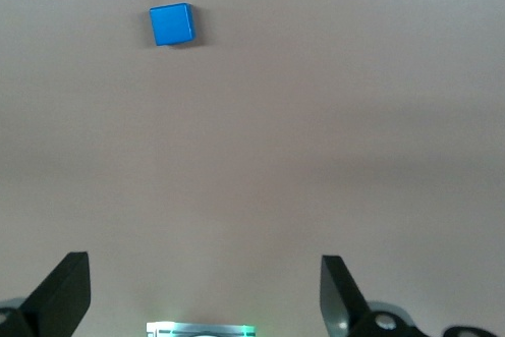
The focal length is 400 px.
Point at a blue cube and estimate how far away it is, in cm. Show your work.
Position in the image: (172, 24)
Opposite edges: (152, 28), (193, 21)
Apparent span = sqrt((193 - 152)^2 + (28 - 21)^2) = 42 px
True span: about 5.5 cm
Depth = focal length * true span / apparent span = 400 * 5.5 / 42 = 52.4 cm
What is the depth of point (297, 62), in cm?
58.0
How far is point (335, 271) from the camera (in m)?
0.132
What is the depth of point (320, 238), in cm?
65.6
